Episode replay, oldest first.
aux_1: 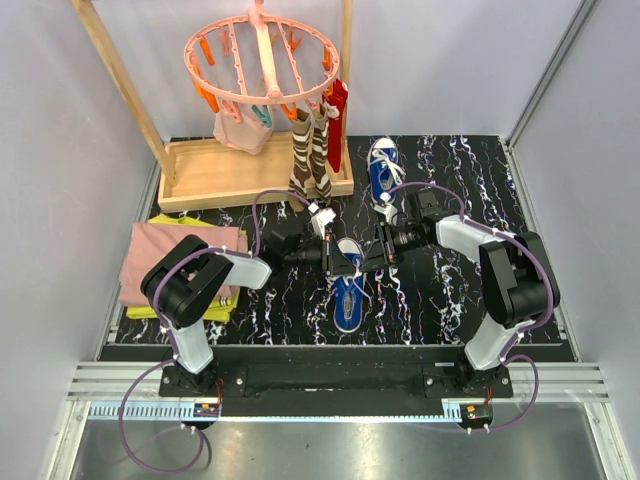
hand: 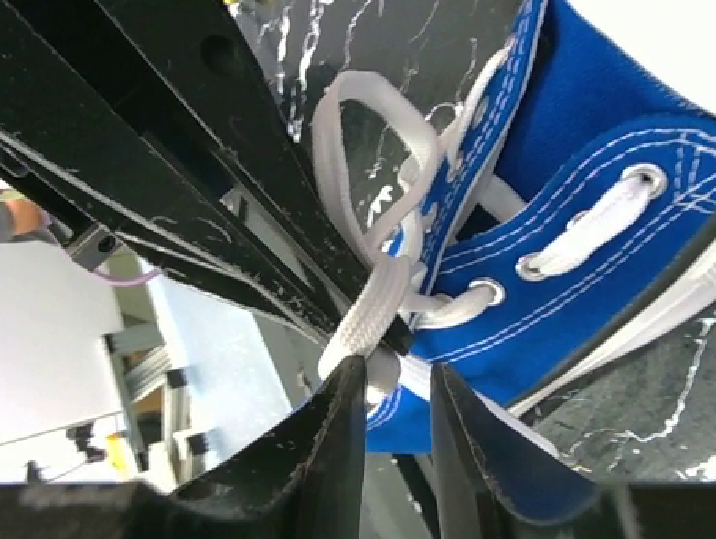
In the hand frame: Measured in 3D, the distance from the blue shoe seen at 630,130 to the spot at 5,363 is 2520 millimeters.
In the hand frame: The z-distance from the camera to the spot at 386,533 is 378 millimeters.
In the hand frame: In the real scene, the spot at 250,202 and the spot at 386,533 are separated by 300 millimeters, point to point.
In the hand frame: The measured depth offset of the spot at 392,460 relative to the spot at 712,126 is 237 millimeters.
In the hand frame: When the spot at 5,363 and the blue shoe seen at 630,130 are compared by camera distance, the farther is the spot at 5,363.
